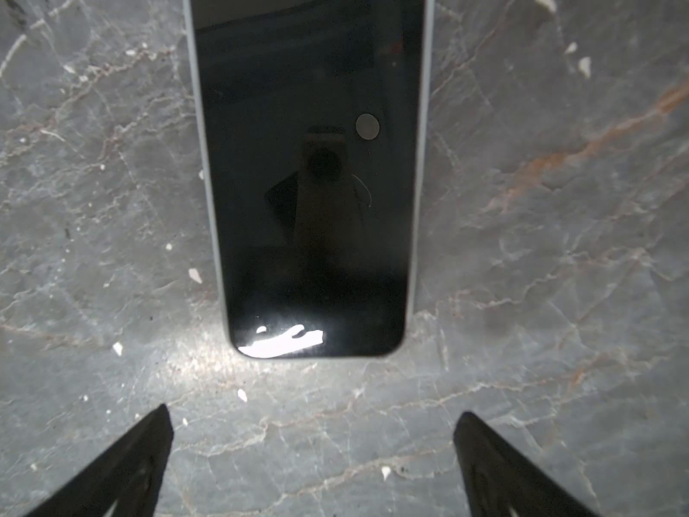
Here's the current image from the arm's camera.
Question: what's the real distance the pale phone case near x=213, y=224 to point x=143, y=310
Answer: 1.9 inches

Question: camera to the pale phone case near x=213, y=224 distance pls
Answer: 4.2 inches

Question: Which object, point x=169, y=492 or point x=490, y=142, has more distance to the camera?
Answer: point x=169, y=492

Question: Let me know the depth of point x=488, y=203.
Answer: 4.6 inches

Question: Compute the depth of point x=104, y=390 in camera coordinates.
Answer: 4.8 inches

